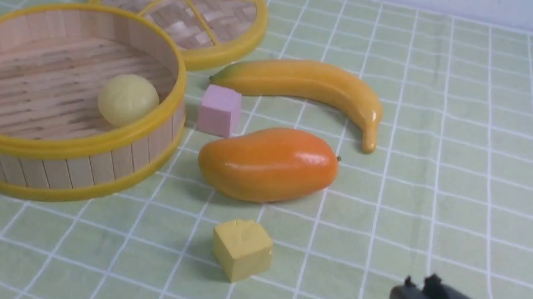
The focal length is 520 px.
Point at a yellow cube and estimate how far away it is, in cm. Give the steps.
Position in the image: (241, 241)
Opposite edges: (233, 220), (253, 274)
Size in pixels = √((253 − 233)² + (274 − 220)²) = 58 px
Real size ≈ 4.5 cm
Depth = focal length × real size / size in pixels = 520 × 4.5 / 58 = 40.3 cm
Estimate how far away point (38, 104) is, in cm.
50.9
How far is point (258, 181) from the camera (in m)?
0.447
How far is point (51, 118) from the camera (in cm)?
49.7
